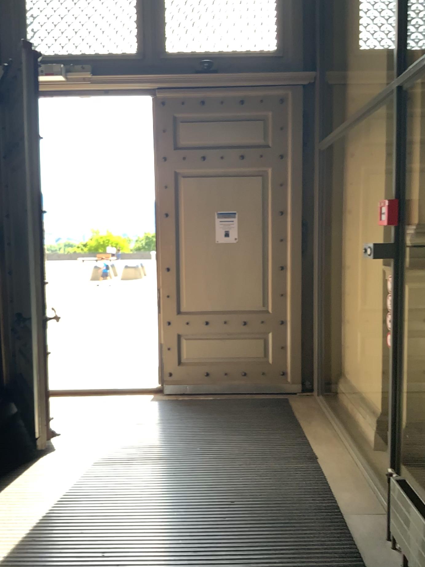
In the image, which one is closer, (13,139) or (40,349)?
(40,349)

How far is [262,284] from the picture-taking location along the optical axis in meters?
4.77

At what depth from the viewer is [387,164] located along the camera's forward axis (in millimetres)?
2877

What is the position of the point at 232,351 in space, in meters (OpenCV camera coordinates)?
(0.20, 0.66, 4.84)

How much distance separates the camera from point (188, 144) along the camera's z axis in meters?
4.64

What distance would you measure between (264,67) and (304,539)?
12.5 ft

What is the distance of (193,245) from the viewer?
4.74 m

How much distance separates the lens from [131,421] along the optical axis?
415 centimetres

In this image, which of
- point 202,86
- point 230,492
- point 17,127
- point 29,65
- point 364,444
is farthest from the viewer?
point 202,86

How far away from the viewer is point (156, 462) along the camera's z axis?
11.1ft

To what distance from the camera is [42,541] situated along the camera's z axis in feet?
8.41

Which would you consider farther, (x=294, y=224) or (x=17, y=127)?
(x=294, y=224)

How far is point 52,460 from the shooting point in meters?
3.46

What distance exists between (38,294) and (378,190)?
2.59 m

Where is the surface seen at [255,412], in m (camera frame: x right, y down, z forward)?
(0.38, 1.12, 4.35)

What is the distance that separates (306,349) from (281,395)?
19.7 inches

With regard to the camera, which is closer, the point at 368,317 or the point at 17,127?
the point at 368,317

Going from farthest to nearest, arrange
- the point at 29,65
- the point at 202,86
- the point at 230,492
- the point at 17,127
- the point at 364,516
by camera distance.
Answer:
the point at 202,86 → the point at 17,127 → the point at 29,65 → the point at 230,492 → the point at 364,516

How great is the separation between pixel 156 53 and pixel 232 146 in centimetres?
109

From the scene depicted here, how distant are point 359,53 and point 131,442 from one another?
11.3ft

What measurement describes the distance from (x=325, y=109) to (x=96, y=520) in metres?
3.80

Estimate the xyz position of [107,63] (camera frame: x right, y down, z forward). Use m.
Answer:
(-0.96, -2.03, 4.52)

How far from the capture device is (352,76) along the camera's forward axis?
3.98m
